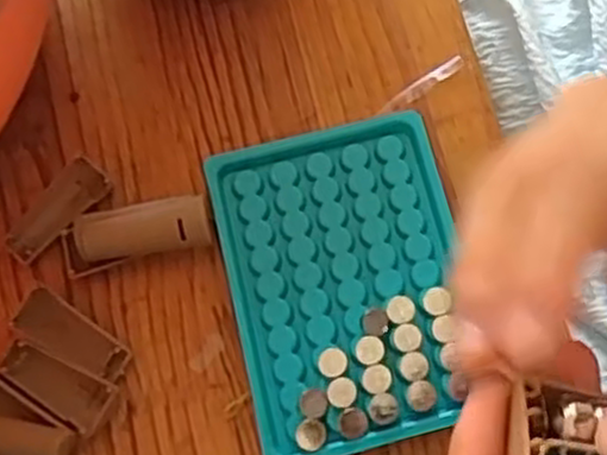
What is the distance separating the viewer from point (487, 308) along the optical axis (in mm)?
163

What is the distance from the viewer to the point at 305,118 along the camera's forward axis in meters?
0.39

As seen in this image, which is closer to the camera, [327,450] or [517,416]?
[517,416]

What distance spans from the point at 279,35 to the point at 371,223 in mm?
105

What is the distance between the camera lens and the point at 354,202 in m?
0.36

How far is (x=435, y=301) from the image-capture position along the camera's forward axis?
34.3 centimetres

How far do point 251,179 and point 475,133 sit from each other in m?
0.10

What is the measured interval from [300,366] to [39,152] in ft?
0.51

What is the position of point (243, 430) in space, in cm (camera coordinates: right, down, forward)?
(-2.3, 8.0, 34.9)

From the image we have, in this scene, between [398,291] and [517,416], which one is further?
[398,291]

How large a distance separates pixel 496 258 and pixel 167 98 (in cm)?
25.6

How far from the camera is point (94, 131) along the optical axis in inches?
15.44

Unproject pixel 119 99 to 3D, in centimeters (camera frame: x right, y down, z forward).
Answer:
(-8.1, -5.8, 39.4)

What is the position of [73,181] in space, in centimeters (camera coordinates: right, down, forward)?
(-9.8, -2.1, 38.3)

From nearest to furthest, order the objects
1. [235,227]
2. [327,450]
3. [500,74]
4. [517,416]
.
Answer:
[517,416] < [327,450] < [235,227] < [500,74]

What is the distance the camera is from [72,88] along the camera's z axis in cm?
40.6

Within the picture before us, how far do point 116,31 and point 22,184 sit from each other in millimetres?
81

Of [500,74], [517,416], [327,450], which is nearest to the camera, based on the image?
[517,416]

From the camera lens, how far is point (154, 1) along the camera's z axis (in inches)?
16.11

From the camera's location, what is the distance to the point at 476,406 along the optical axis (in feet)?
0.54

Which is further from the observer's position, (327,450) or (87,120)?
(87,120)

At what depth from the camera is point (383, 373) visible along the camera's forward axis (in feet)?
1.10
